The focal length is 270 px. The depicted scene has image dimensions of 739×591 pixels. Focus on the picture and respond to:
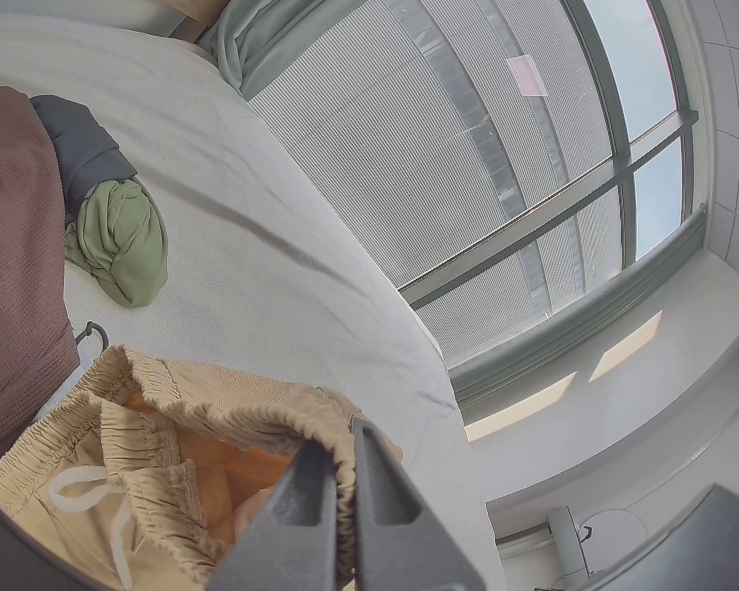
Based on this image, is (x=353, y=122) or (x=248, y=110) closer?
(x=248, y=110)

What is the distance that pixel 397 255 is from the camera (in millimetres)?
1483

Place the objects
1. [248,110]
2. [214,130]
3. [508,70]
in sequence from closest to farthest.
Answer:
[214,130]
[248,110]
[508,70]

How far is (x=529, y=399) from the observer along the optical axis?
1.84m

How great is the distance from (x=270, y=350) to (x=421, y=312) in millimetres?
1304

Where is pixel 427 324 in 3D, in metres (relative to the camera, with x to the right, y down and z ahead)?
(0.355, 0.175, 1.630)

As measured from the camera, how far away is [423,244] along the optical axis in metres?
1.46

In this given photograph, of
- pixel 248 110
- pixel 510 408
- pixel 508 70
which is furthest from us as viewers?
pixel 510 408

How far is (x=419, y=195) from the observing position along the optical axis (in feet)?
4.23

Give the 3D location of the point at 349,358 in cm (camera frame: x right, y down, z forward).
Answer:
(-4.0, 12.8, 54.1)

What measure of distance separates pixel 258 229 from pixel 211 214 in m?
0.11

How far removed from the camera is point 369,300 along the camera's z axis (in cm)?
86.6

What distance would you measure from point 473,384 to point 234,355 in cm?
194.0

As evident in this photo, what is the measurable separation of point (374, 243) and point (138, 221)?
4.151 feet

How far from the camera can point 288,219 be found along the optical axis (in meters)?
0.61

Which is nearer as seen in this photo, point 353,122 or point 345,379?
point 345,379

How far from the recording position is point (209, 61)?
2.040 feet

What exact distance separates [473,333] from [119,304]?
1840 mm

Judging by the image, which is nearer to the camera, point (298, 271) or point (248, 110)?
point (298, 271)

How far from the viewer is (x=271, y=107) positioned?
93.2 cm

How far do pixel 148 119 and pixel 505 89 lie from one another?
1.41 meters

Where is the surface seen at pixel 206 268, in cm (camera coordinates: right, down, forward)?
(-21.1, -3.4, 30.8)

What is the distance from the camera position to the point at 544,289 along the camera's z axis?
1.61 metres
